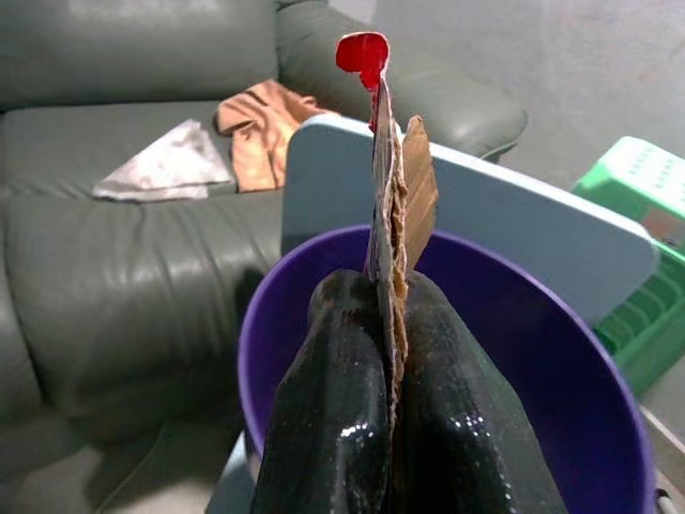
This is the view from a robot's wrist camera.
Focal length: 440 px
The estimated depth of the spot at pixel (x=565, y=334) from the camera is 0.37 m.
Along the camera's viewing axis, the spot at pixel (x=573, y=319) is 0.37 m out.
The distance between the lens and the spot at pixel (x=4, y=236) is 0.47 m.
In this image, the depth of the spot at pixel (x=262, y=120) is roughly 0.76 m.
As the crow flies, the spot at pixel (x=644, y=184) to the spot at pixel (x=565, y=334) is 0.41 m.
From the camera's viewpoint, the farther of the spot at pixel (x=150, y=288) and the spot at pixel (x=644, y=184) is the spot at pixel (x=644, y=184).
